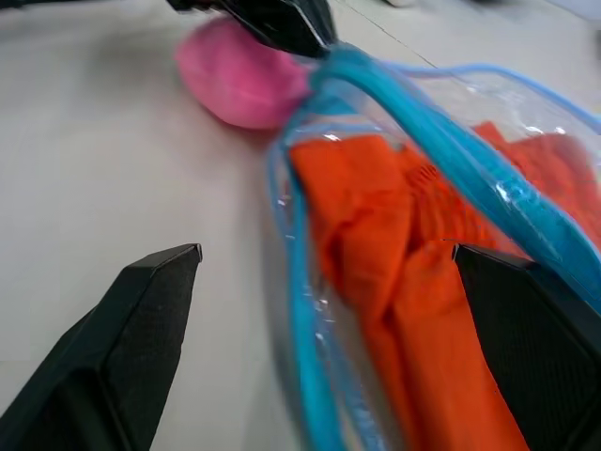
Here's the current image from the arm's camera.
Distance of point (547, 293) from the lens? Report lengths in inches. -> 2.7 inches
Find the depth of point (148, 129). Report lengths in inches. -> 8.2 inches
From where the camera stands, is point (107, 311) or point (334, 226) closer? -> point (107, 311)
Give an estimate of the distance between point (148, 129) and point (556, 165). Report lengths in inches. -> 9.1 inches
Is point (556, 165) nearer to the point the photo was taken from than point (403, 305)? -> no
the camera and point (293, 240) less than 3 inches apart? -> no
How far is point (547, 293) from point (293, 240)? Report lengths in inches. -> 4.3 inches
